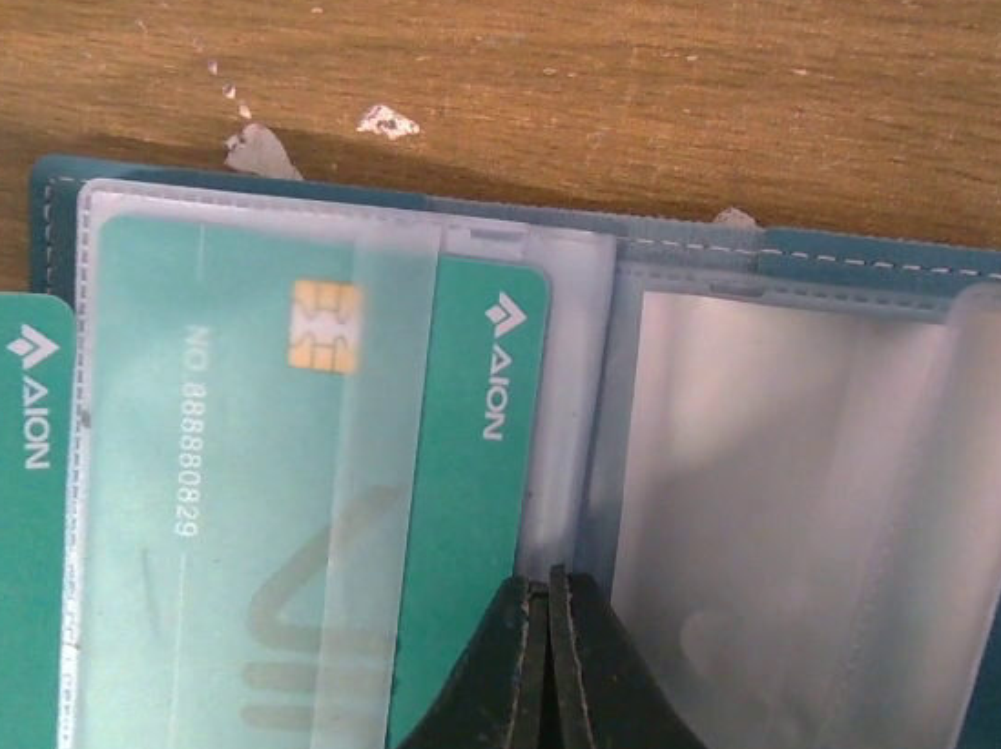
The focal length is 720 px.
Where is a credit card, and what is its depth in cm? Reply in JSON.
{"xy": [257, 369], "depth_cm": 8.6}
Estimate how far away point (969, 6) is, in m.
0.083
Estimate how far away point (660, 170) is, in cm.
9.1
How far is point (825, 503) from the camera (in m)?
0.083
